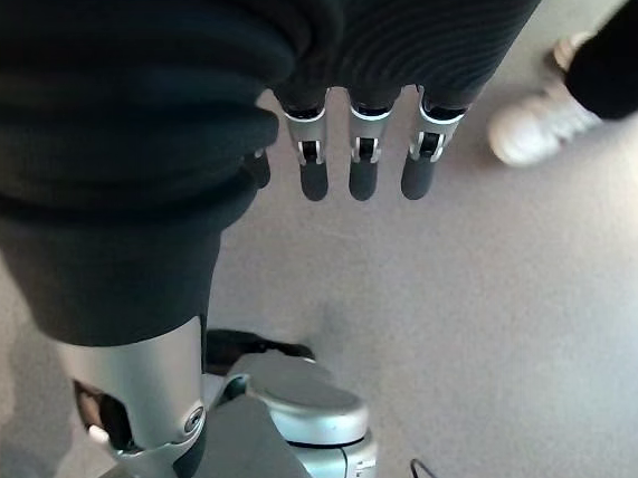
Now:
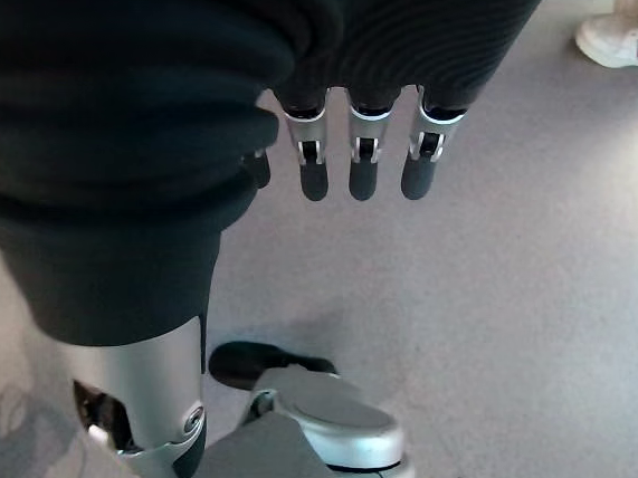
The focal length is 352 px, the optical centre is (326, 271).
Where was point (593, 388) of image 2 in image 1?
[555, 379]
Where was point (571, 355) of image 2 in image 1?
[535, 348]
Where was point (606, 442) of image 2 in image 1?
[564, 431]
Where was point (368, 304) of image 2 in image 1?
[347, 294]
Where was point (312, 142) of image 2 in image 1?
on the gripper
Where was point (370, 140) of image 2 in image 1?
on the gripper
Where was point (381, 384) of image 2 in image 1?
[356, 371]
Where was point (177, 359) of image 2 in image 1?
on the gripper
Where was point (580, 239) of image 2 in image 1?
[548, 240]
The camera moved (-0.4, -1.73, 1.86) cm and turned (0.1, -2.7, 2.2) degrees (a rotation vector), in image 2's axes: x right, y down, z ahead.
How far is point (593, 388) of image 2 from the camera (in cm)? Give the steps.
Same point in image 1: (555, 379)
Lens distortion: small
Corrected for the turn = (555, 379) rotated by (-0.1, 2.7, -2.2) degrees = (584, 374)
Disparity in y = 374 − 388 = -14 px
Pixels from centre = 374 − 271 = 103 px
Depth = (focal length × move down − pixels from centre × move ahead) / disparity = (352 × (-1.73) − 103 × 1.86) / (-14) = (-608.96 − 191.58) / (-14) = -800.54 / (-14) = 57.2 cm
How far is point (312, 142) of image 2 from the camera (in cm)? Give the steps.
Same point in image 1: it moves with the camera, so can't triangulate
Depth by eye ≈ 16.3 cm
